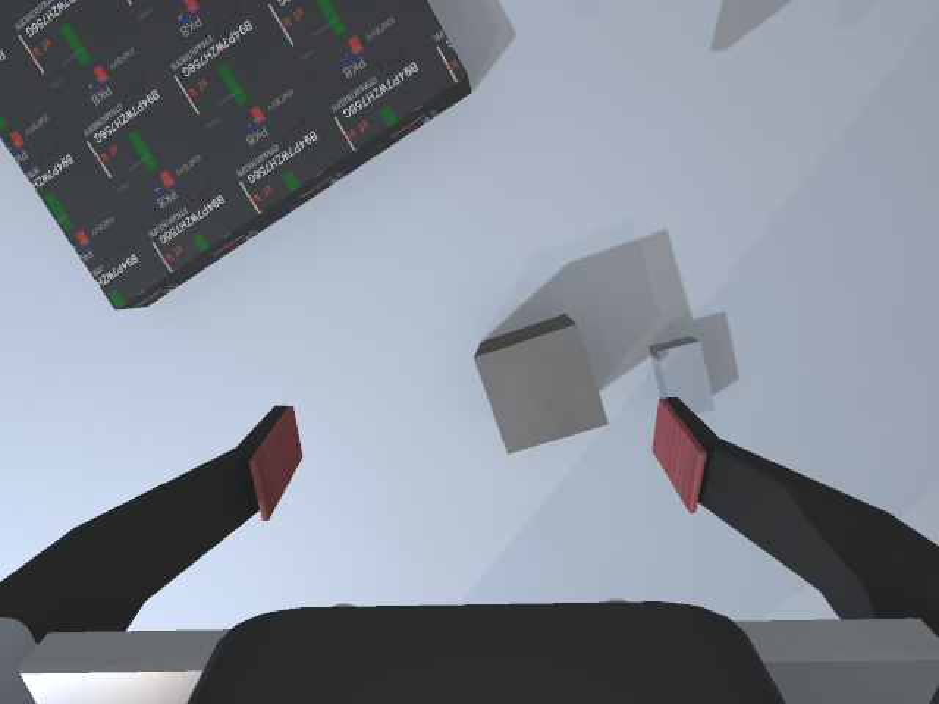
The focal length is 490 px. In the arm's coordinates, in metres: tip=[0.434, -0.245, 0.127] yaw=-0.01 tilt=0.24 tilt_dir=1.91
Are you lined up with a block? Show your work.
Block: pixel (682, 373)
Where the gripper would land: (491, 360)
Gap right in the image ≈ 0.097 m
Gap up in the image ≈ -0.013 m
Image right, in the arm's axes = (cos(yaw), sin(yaw)) = (cos(-0.01), sin(-0.01)) = (1.000, -0.010)
Image up, in the arm's axes = (-sin(yaw), cos(yaw)) = (0.010, 1.000)
Move = gap right × image right + gap up × image up = 0.097 × (1.000, -0.010) + (-0.013) × (0.010, 1.000) = (0.097, -0.014) m
Target = tip + move = (0.434, -0.245) + (0.097, -0.014) = (0.531, -0.259) m
Distance to move = √(0.097² + (-0.014)²) = 0.098 m
Lined up (within 0.02 m)? 0.098 ≥ 0.02, so no
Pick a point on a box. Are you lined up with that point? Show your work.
Box: pixel (206, 118)
Where the gripper would land: (491, 360)
Gap right in the image ≈ -0.142 m
Gap up in the image ≈ 0.120 m
Image right, in the arm's axes = (cos(yaw), sin(yaw)) = (cos(-0.01), sin(-0.01)) = (1.000, -0.010)
Image up, in the arm's axes = (-sin(yaw), cos(yaw)) = (0.010, 1.000)
Move = gap right × image right + gap up × image up = -0.142 × (1.000, -0.010) + 0.120 × (0.010, 1.000) = (-0.141, 0.121) m
Target = tip + move = (0.434, -0.245) + (-0.141, 0.121) = (0.293, -0.124) m
Distance to move = √((-0.141)² + 0.121²) = 0.186 m
Lined up (within 0.02 m)? 0.186 ≥ 0.02, so no
